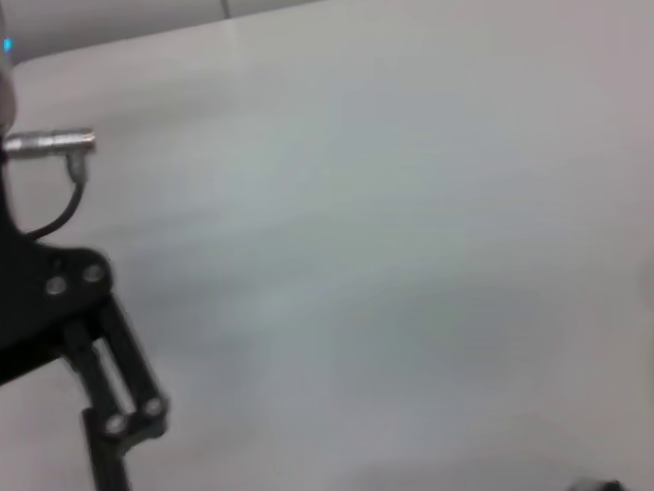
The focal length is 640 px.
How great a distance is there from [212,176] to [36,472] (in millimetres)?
209

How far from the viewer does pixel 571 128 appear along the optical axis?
42.1cm

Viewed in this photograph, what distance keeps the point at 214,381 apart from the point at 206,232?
108 mm

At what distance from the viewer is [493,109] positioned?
1.464ft

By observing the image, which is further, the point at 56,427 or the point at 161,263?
the point at 161,263

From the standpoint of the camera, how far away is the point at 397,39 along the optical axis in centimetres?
53.0

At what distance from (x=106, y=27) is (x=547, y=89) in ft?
1.282

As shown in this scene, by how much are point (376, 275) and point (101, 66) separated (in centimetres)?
34.4

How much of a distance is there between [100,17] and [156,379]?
400 millimetres

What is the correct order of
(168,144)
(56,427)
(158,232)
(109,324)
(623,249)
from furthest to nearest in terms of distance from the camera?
(168,144) → (158,232) → (623,249) → (56,427) → (109,324)

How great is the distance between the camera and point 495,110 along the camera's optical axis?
17.53 inches

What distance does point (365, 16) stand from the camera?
56.6 centimetres

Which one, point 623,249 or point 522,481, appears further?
point 623,249

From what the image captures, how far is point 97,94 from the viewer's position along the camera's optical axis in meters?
0.522

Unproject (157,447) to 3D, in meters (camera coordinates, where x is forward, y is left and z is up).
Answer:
(0.290, 0.075, -0.090)

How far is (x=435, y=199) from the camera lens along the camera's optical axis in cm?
38.7

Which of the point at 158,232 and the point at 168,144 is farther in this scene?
the point at 168,144

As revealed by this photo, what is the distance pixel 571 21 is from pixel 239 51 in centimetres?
27.1

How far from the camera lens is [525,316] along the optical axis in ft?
1.040

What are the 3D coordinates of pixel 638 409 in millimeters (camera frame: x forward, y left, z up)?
(276, -133, -70)

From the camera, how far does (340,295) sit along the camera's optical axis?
0.341m

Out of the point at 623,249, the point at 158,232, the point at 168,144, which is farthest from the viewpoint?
the point at 168,144

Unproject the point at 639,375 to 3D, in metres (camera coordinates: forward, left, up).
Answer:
(0.288, -0.139, -0.058)
